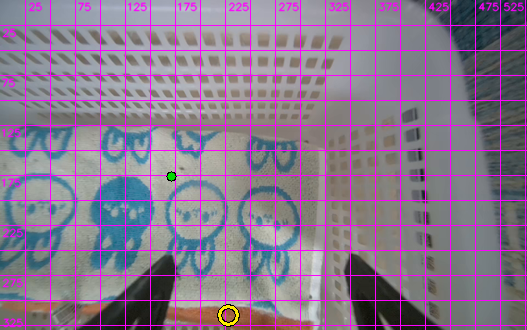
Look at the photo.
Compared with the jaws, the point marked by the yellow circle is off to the left.
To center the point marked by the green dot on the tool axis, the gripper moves 3 inches left and 0 inches up.
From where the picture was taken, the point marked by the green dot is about 6 inches away.
